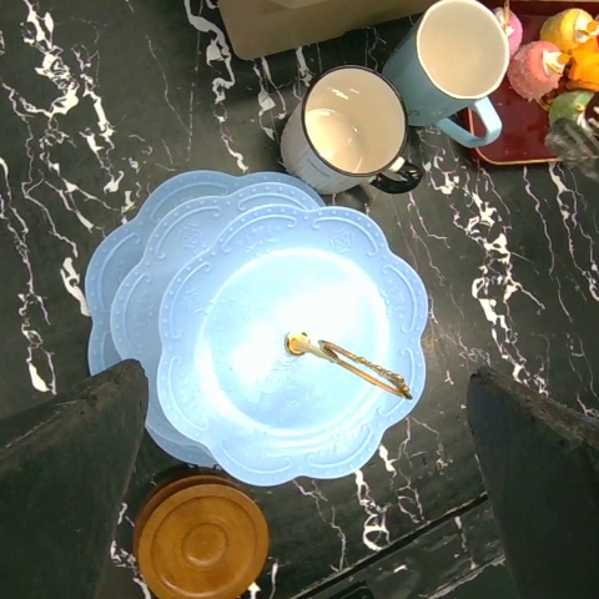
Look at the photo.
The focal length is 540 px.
If I drag the white mug at [347, 125] straight toward the light-blue mug at [446, 68], which way does it move in the image, left or right?

right

To hide the light-blue mug at [446, 68], which half of the photo should you cover, the left or right?

right

